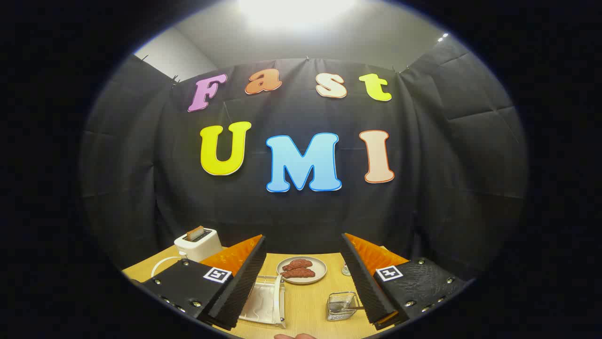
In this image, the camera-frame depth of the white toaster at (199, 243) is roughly 40.5 centimeters.
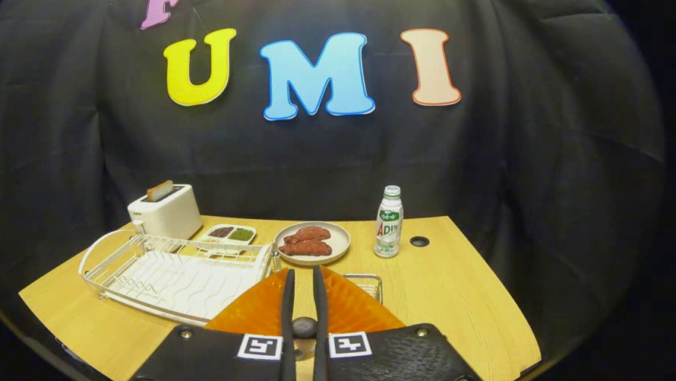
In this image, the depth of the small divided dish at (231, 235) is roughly 64.0 centimeters.
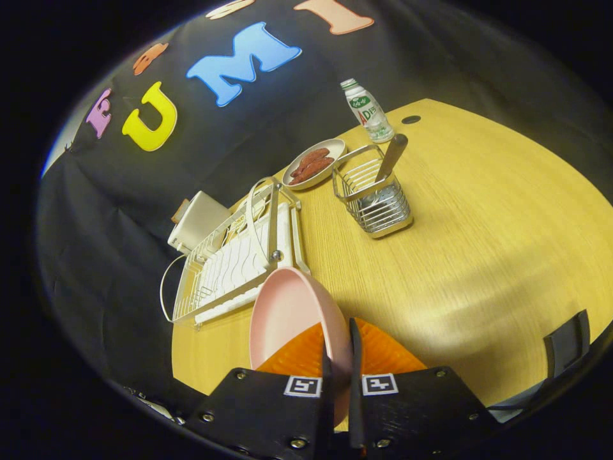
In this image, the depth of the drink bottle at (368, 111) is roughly 34.6 centimeters.
